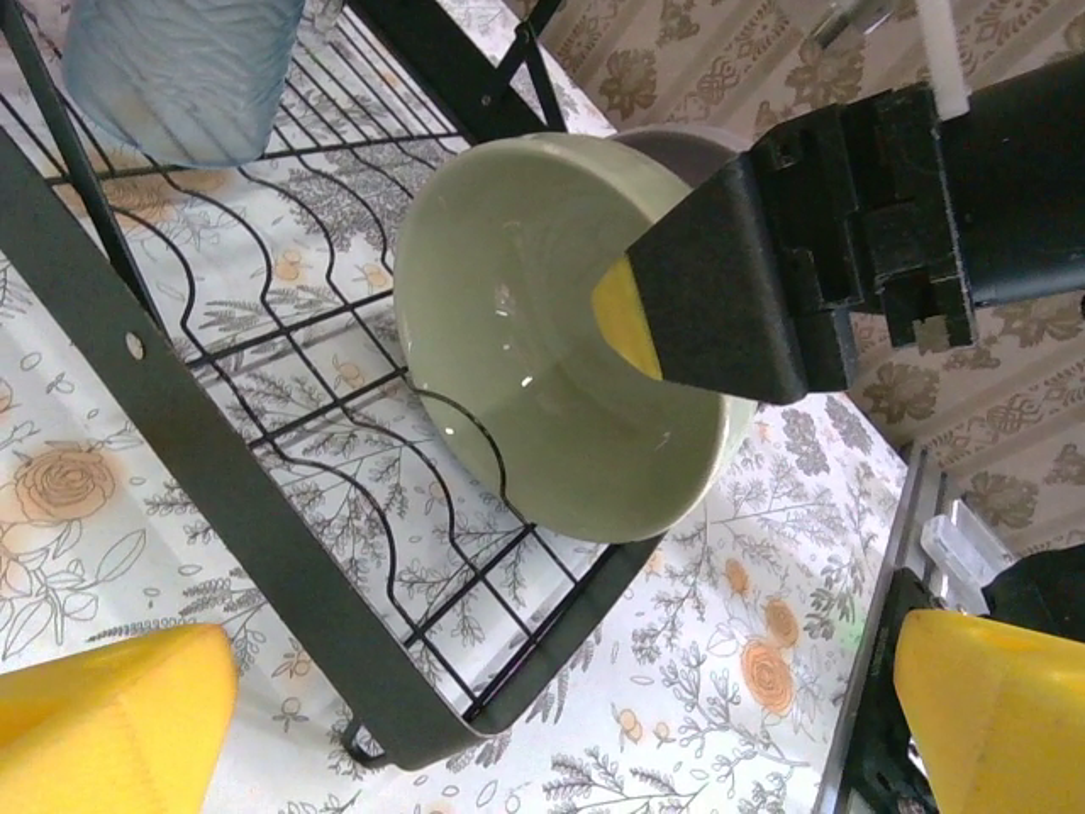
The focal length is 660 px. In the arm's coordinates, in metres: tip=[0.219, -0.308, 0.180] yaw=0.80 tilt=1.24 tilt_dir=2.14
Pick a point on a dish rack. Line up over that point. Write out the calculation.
Dish rack: pixel (221, 484)
Going straight down, the gripper lands: below the picture
Offset right in the picture ≈ -0.046 m
Offset up in the picture ≈ 0.074 m
Picture right, in the arm's axes = (cos(yaw), sin(yaw)) = (cos(0.80), sin(0.80)) = (0.697, 0.717)
Picture up, in the arm's axes = (-sin(yaw), cos(yaw)) = (-0.717, 0.697)
Move = offset right × picture right + offset up × picture up = -0.046 × (0.697, 0.717) + 0.074 × (-0.717, 0.697) = (-0.085, 0.019) m
Goal = tip + move = (0.219, -0.308) + (-0.085, 0.019) = (0.134, -0.289) m
Distance to move = √((-0.085)² + 0.019²) = 0.087 m
Lined up before moving (within 0.02 m)? 0.087 ≥ 0.02, so no
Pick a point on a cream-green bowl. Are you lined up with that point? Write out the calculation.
Cream-green bowl: pixel (509, 306)
Going straight down, the gripper lands: below the picture
Offset right in the picture ≈ 0.035 m
Offset up in the picture ≈ 0.184 m
Picture right, in the arm's axes = (cos(yaw), sin(yaw)) = (cos(0.80), sin(0.80)) = (0.697, 0.717)
Picture up, in the arm's axes = (-sin(yaw), cos(yaw)) = (-0.717, 0.697)
Move = offset right × picture right + offset up × picture up = 0.035 × (0.697, 0.717) + 0.184 × (-0.717, 0.697) = (-0.108, 0.153) m
Goal = tip + move = (0.219, -0.308) + (-0.108, 0.153) = (0.111, -0.155) m
Distance to move = √((-0.108)² + 0.153²) = 0.187 m
Lined up (within 0.02 m)? 0.187 ≥ 0.02, so no
